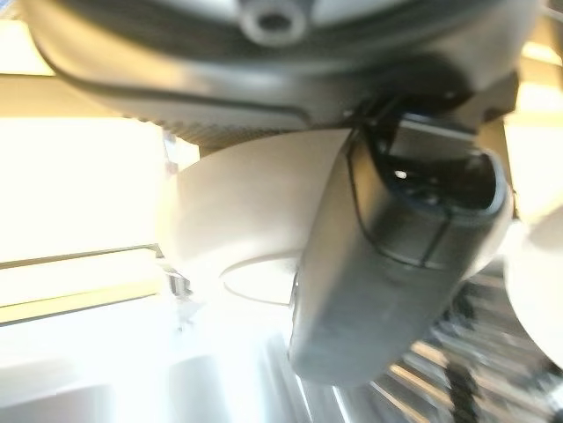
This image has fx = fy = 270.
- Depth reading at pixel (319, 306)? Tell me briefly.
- About 2.8in.
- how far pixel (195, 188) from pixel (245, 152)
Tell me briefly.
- That's roughly 1.0in.
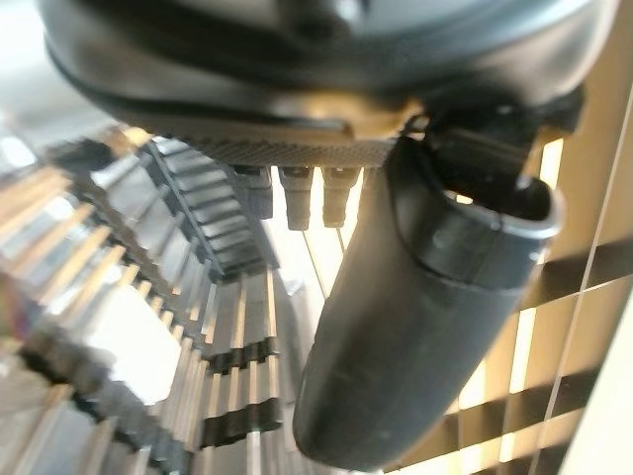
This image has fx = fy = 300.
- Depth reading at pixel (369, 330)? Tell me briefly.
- About 2.4in.
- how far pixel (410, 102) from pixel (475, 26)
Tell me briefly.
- That's roughly 0.5in.
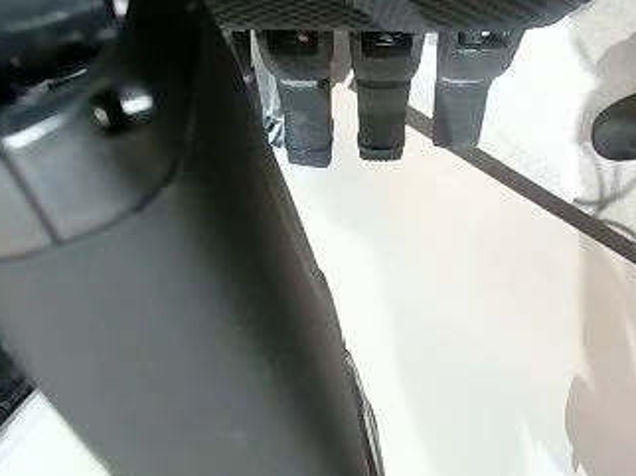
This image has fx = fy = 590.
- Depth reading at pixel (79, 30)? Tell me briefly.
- About 1.8in.
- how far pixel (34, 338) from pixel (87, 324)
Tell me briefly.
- That's roughly 0.2in.
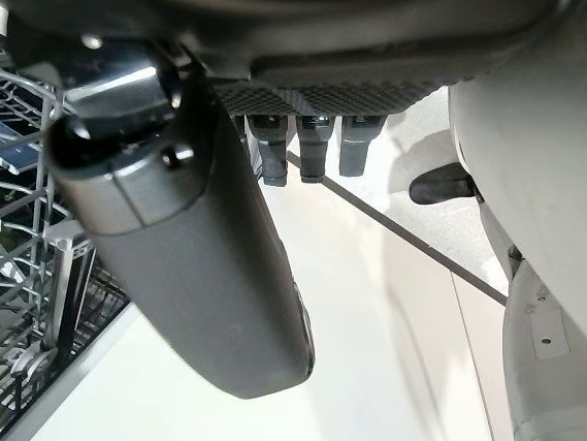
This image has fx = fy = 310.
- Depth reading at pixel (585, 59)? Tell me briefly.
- About 2.8in.
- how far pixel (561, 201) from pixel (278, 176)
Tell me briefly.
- That's roughly 4.1in.
